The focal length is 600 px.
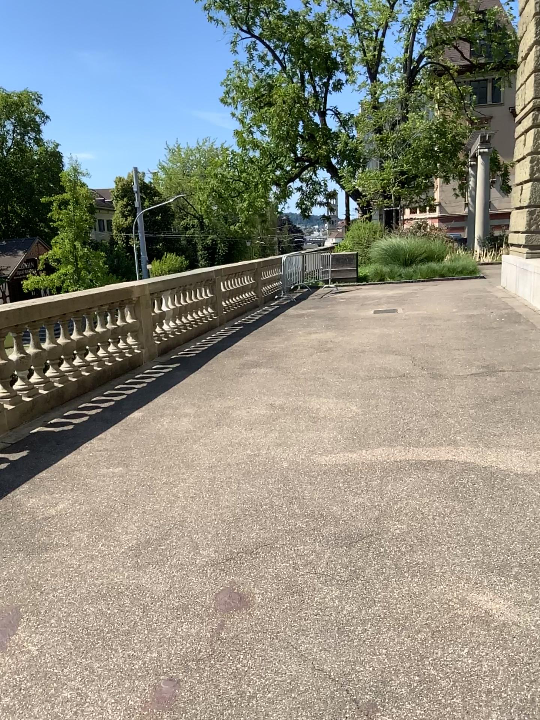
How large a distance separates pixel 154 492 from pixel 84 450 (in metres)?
1.26

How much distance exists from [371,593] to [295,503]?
98 centimetres

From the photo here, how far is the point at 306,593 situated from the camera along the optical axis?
256cm

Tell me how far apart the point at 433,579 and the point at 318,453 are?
1667 mm

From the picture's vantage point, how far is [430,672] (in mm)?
2033

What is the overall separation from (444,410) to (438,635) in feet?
8.64

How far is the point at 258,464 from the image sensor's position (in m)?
4.12

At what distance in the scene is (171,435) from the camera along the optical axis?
4922mm

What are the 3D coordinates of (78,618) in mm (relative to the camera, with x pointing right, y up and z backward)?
(-800, -1122, -2518)

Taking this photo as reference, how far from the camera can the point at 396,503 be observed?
10.9 ft

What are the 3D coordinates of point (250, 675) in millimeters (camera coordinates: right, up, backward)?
(-64, -1117, -2070)

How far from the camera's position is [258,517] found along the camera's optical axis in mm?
3311

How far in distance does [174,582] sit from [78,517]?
1035 millimetres

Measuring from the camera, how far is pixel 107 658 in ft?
7.38

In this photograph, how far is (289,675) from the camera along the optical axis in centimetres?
206

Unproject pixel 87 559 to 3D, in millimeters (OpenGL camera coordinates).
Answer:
(-912, -1043, -3006)

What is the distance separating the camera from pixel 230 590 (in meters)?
2.63
